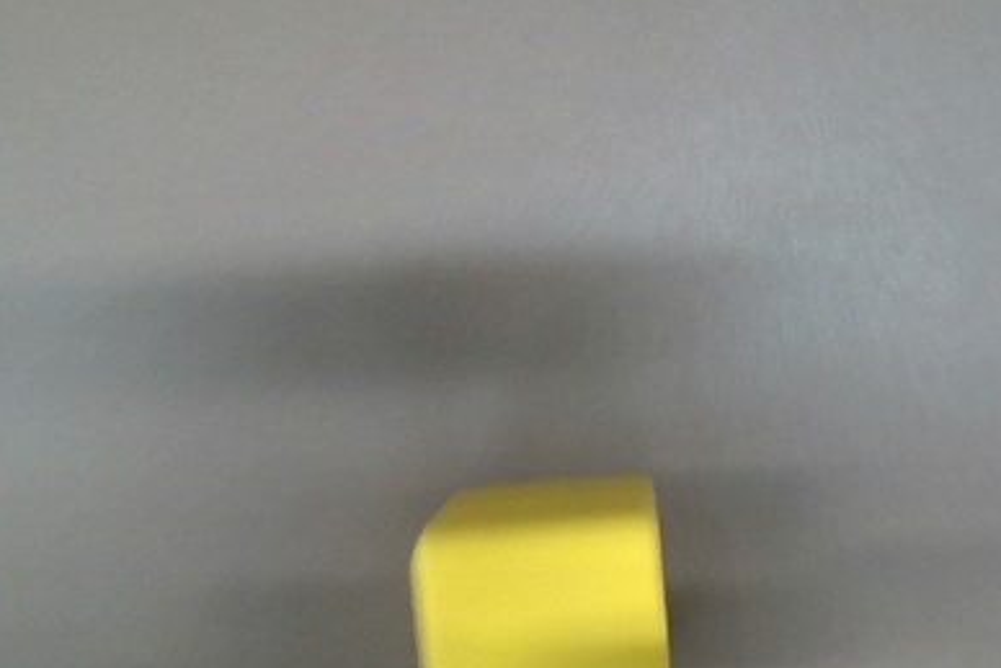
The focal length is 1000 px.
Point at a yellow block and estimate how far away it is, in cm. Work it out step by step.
Location: (537, 573)
Edges: (419, 639), (664, 620)
Size in pixels = sqrt((664 - 419)^2 + (639 - 620)^2) = 246 px
Physical size: about 5.0 cm
Depth = focal length * physical size / size in pixels = 1000 * 5.0 / 246 = 20.3 cm
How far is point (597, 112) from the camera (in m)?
0.239
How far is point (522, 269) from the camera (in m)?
0.245
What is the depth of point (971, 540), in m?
0.246
